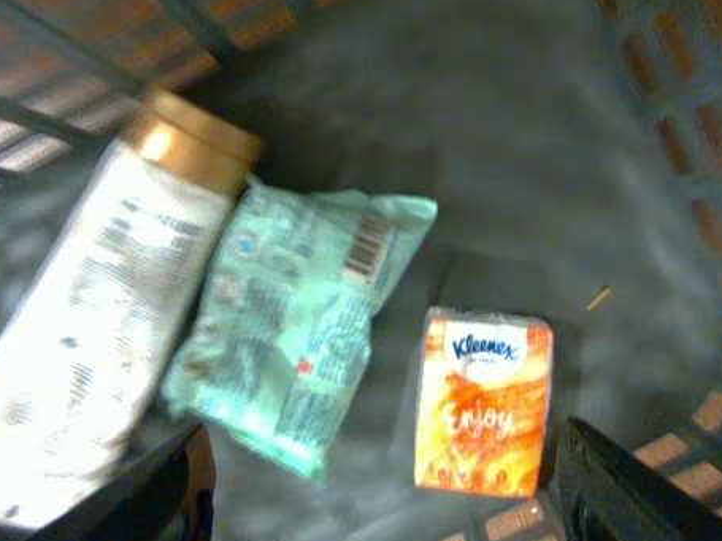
- the surface at <659, 365> depth from viewpoint: 23.4 centimeters
- est. distance the surface at <483, 332> to the surface at <51, 37>: 18.3 centimeters
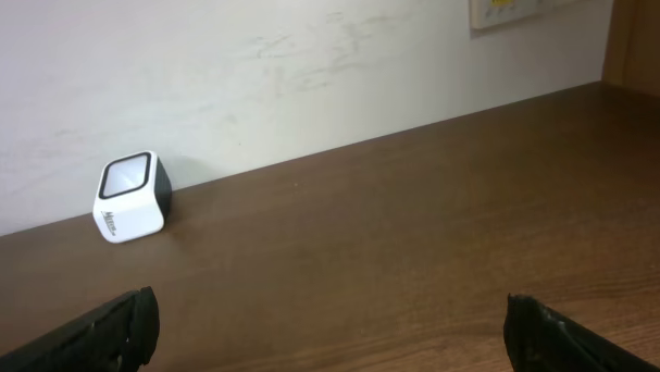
- the surface at <239, 133> depth from viewpoint: 60.3 centimeters
- est. distance the surface at <173, 123> to the surface at <239, 133>: 10.9 centimeters
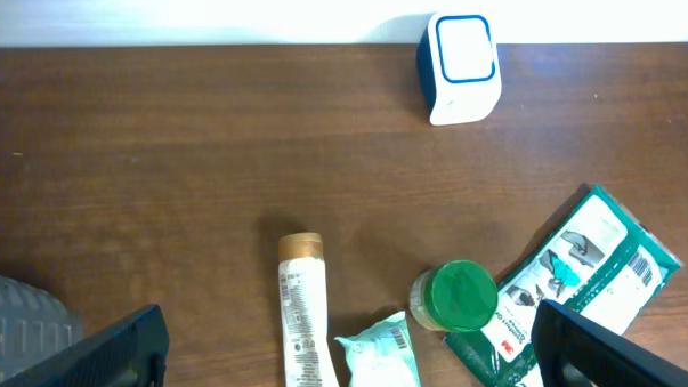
- the surface at <540, 186> depth from viewpoint: 49.3 centimeters
- est. distance the surface at <85, 125> to the surface at <541, 152>: 59.8 centimeters
